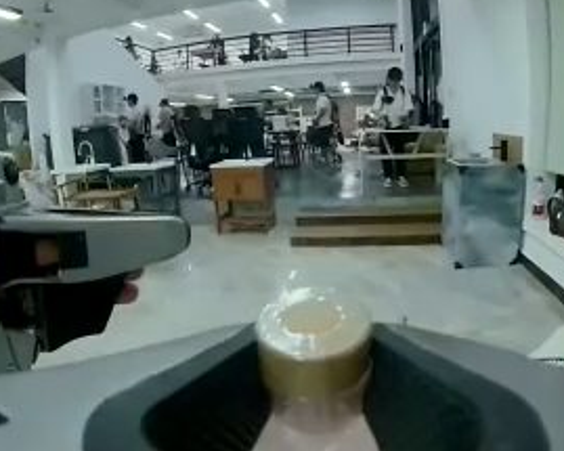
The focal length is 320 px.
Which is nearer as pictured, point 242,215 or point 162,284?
point 162,284

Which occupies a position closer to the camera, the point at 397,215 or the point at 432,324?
the point at 432,324

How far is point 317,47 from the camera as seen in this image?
4774 millimetres

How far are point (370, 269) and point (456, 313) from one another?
0.785 metres

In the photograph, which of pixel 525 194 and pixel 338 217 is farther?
pixel 338 217

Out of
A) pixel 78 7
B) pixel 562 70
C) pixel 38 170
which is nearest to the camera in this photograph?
pixel 562 70

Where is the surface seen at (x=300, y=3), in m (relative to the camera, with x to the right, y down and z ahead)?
(0.238, -3.810, 4.617)

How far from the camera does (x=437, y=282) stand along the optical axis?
2048mm

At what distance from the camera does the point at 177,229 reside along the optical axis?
19.9cm

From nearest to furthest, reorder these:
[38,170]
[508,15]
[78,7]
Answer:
[508,15] → [78,7] → [38,170]

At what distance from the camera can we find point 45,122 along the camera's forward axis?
157.39 inches

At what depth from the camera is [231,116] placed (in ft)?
12.300

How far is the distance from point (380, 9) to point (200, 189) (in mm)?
4312

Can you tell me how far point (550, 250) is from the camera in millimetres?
1638

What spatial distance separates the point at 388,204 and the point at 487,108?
1.360 m

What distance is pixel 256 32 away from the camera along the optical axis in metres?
4.639

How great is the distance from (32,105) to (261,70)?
141.74 inches

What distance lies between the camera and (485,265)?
6.905 feet

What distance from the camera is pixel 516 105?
6.110 ft

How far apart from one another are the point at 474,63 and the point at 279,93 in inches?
125.35

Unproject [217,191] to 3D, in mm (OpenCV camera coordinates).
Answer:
(-674, -334, 3272)

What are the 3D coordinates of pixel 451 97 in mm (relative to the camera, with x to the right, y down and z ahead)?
(2085, -1529, 3319)

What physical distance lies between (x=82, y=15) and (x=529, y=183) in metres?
5.079
